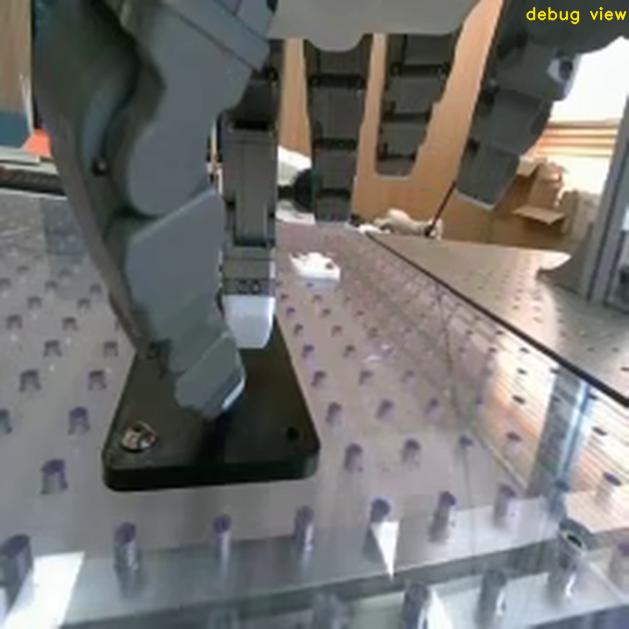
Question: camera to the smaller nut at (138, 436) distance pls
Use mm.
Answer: 122 mm

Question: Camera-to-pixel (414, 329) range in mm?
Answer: 260 mm

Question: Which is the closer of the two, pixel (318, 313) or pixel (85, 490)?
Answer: pixel (85, 490)

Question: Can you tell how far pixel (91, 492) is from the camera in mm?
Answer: 112 mm

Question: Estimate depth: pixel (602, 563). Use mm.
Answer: 116 mm

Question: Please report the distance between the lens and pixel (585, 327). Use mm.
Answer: 320 mm

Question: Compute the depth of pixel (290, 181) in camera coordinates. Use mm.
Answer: 1221 mm

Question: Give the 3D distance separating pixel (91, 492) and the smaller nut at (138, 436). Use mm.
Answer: 17 mm

